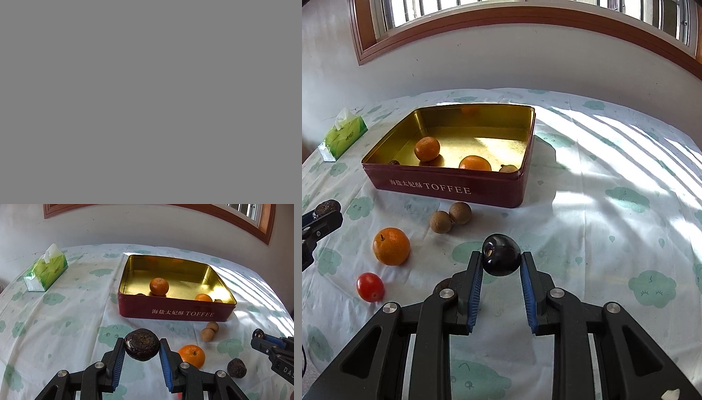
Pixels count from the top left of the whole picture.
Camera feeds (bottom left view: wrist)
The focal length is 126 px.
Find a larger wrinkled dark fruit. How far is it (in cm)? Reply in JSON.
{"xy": [142, 344], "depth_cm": 10.6}
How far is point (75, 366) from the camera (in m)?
0.153
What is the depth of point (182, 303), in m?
0.199
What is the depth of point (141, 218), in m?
0.532
